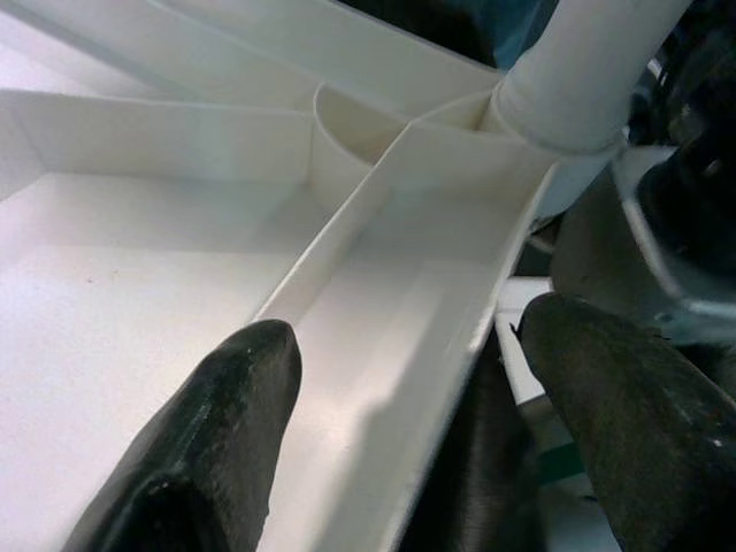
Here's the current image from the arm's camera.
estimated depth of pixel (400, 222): 7in
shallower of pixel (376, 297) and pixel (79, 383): Pixel (79, 383)
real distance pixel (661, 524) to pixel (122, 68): 9in
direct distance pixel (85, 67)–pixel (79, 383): 6in
